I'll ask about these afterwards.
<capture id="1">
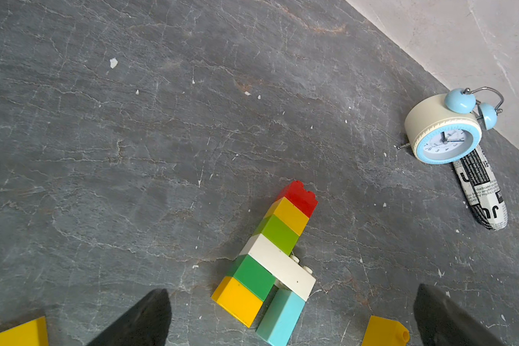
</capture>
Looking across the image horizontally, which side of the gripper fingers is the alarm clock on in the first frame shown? right
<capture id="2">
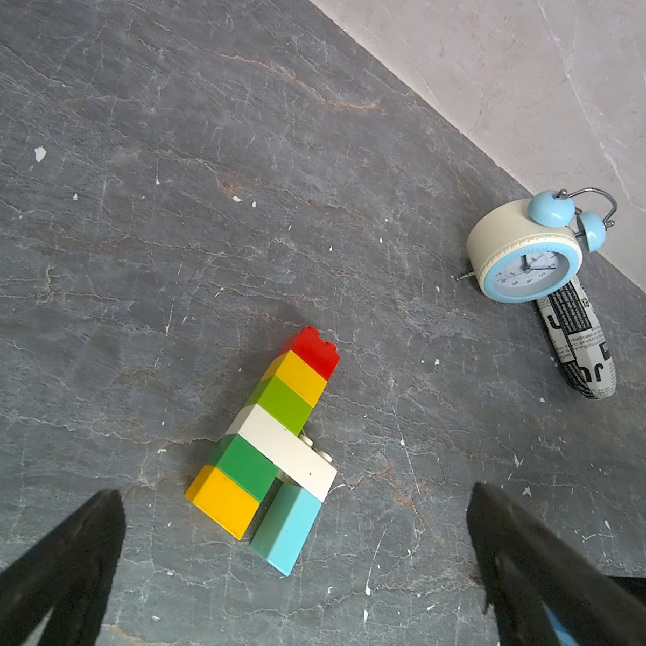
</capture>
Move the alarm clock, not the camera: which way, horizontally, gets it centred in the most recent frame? left
